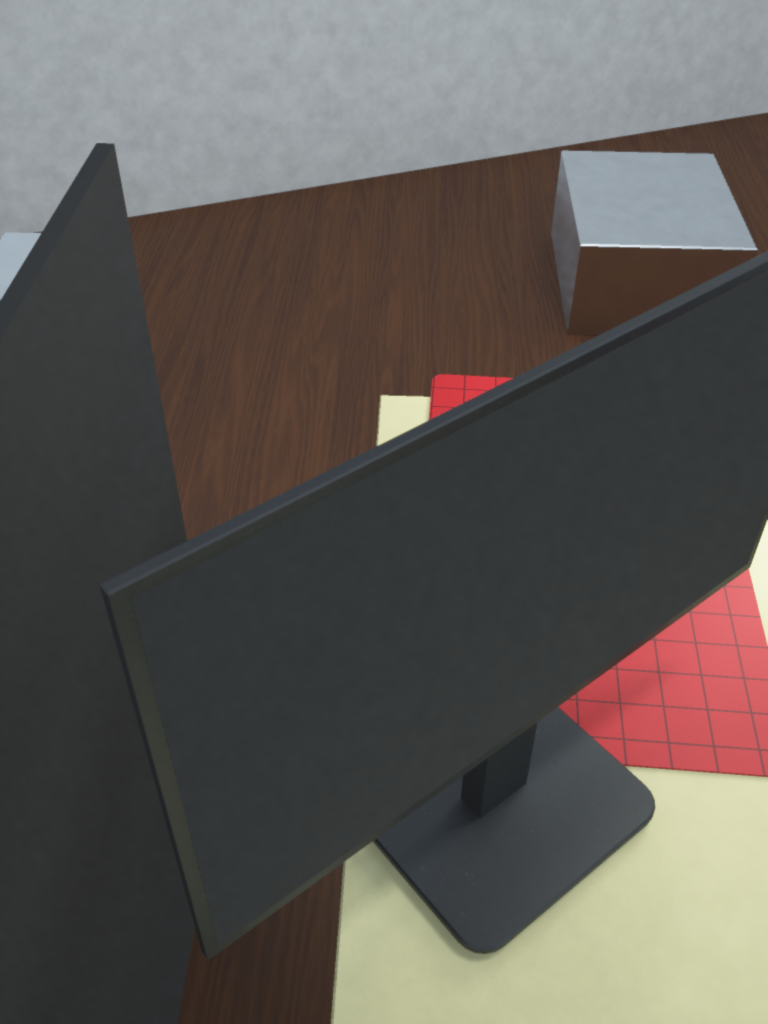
I need to know: is pixel [171, 818] nearer the camera than pixel [689, 620] is? Yes or no? yes
So how far away from us is the monitor at [450, 628] in this picture? Answer in millimetres. No need to be exact. 619
depth from camera for pixel [559, 892]
Answer in millimetres. No need to be exact. 812
Quick one: depth of pixel [486, 931]? Answer in millimetres. No need to be exact. 789
How far off is pixel [402, 844] from whoever took this picture? Answer in millimetres. No need to be exact. 842
For this image, determine the depth of pixel [641, 888]. Answer in millimetres. No need to be exact. 828
Estimate the camera's range to pixel [580, 869]. Answer in millimetres. No need to be exact. 826
